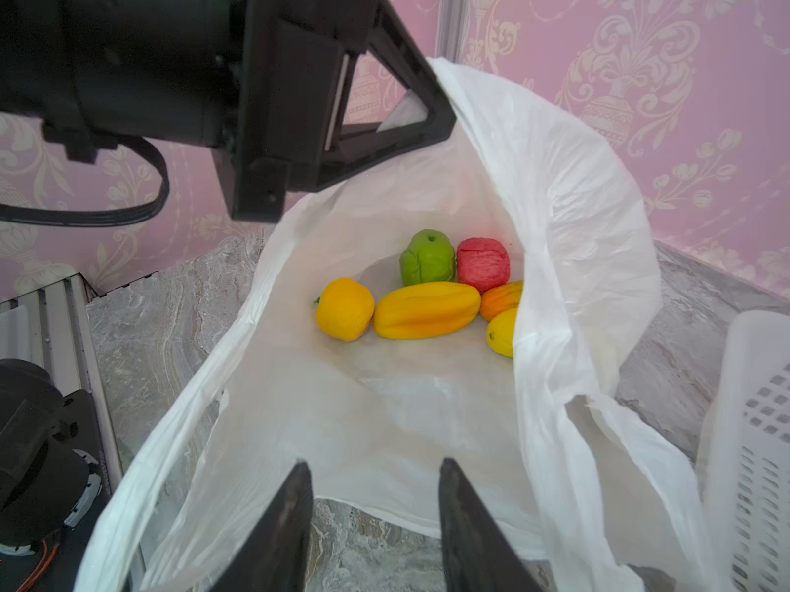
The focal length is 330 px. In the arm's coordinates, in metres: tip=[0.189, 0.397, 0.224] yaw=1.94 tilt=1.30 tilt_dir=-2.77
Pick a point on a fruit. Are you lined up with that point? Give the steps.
Fruit: at (424, 310)
Where the gripper would land, going straight down: below the image
Offset right in the image ≈ 0.058 m
Offset up in the image ≈ 0.223 m
Image right, in the arm's axes = (cos(yaw), sin(yaw)) = (cos(1.94), sin(1.94)) = (-0.361, 0.933)
Image up, in the arm's axes = (-sin(yaw), cos(yaw)) = (-0.933, -0.361)
Move = offset right * image right + offset up * image up = 0.058 * (-0.361, 0.933) + 0.223 * (-0.933, -0.361) = (-0.229, -0.026) m
New position = tip + move = (0.189, 0.397) + (-0.229, -0.026) = (-0.040, 0.371) m
Length of the move = sqrt((-0.229)^2 + (-0.026)^2) = 0.230 m
Lined up (within 0.02 m)? 0.230 >= 0.02, so no
